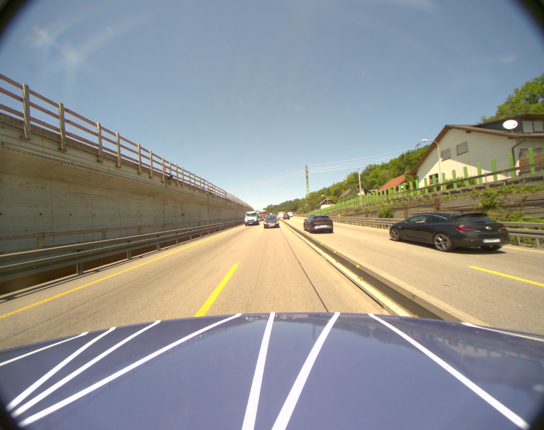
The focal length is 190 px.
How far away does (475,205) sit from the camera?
1009cm

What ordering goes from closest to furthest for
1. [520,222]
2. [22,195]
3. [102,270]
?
[520,222] < [102,270] < [22,195]

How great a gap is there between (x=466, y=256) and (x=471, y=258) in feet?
0.53

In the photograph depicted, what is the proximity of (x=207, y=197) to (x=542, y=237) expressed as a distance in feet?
81.8

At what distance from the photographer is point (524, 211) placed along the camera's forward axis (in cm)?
808

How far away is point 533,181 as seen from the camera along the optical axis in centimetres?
870

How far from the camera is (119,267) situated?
705cm

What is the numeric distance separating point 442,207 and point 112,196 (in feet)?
65.8

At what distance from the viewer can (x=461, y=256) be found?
6747 millimetres

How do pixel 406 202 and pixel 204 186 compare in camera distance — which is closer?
pixel 406 202

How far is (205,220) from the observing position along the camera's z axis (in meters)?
26.4

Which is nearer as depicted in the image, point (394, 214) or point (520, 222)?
point (520, 222)

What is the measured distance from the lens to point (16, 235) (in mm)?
6927

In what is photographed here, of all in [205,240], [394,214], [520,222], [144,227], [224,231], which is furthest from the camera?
[224,231]

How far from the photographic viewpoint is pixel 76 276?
5.74 metres

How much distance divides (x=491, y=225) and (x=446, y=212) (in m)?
7.51

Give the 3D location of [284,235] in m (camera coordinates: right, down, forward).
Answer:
(0.94, 1.45, 15.53)

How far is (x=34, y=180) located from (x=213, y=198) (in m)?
19.3

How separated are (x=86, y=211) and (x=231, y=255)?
308 inches

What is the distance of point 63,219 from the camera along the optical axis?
845 centimetres

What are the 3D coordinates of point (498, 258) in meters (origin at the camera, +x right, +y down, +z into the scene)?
(6.14, 1.11, 5.20)

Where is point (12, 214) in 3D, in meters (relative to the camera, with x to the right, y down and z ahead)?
(-9.32, -0.09, 6.83)

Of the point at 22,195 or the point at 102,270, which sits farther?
the point at 22,195
